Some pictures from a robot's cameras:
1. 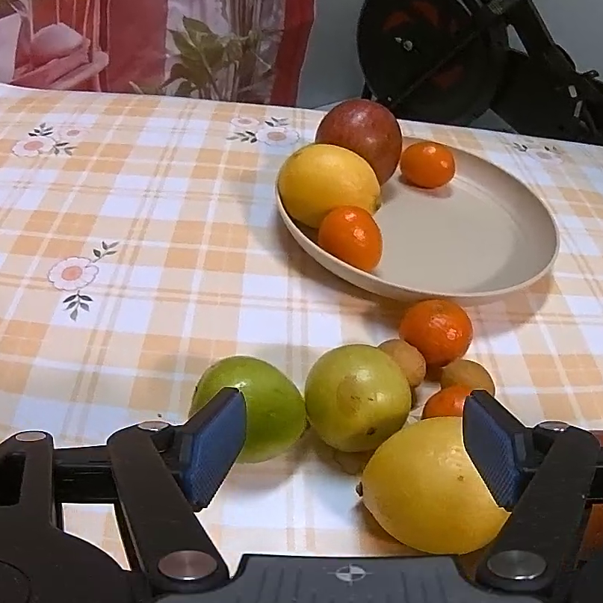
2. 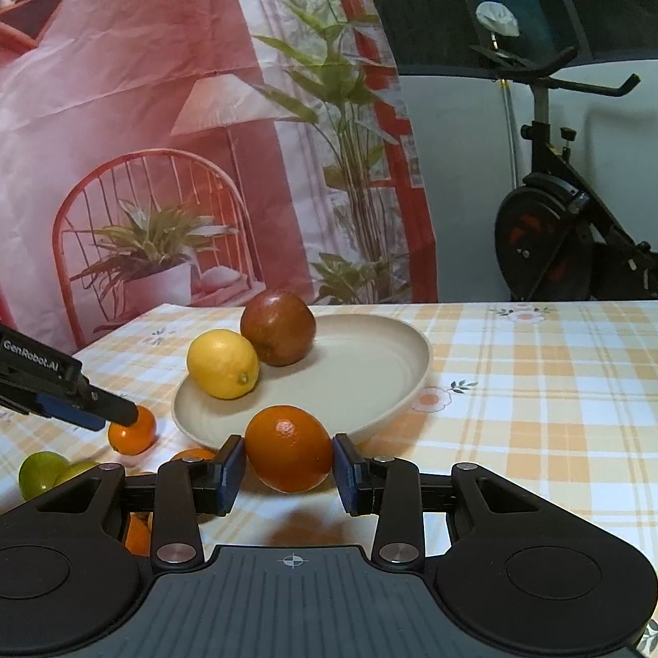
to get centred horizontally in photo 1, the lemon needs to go left.
